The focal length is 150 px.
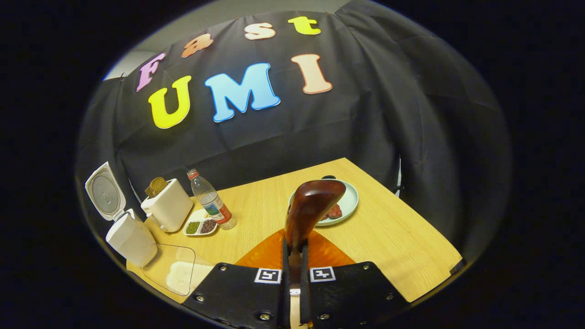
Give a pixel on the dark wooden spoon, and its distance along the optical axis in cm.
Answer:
[313,206], 8.2 cm

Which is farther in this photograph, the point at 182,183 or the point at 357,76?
the point at 182,183

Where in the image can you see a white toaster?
(168, 209)

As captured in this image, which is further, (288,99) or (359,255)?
(288,99)

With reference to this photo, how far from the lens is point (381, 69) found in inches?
19.09

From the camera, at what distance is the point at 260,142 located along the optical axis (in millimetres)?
683

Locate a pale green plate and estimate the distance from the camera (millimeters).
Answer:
[348,202], 353 millimeters

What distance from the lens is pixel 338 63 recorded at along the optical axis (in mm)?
589

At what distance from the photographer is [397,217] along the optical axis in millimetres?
257

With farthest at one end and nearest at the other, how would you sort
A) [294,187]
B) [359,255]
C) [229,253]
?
[294,187], [229,253], [359,255]

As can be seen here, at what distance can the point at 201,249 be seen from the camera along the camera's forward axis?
29.8cm

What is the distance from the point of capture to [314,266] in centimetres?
7.5

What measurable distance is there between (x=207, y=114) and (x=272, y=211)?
0.598 m

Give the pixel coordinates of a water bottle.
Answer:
[210, 201]

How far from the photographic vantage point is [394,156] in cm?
61.1

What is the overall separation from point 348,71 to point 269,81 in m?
0.435

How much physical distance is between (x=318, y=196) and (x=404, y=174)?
28.38 inches

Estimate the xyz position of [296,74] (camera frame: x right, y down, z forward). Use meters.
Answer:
(0.019, -0.528, 0.600)

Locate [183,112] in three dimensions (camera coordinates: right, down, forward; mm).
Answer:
(-571, -321, 554)

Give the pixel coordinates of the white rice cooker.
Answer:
[130,238]

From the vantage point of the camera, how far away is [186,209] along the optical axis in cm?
48.1

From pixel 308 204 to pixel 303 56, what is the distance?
2.773ft
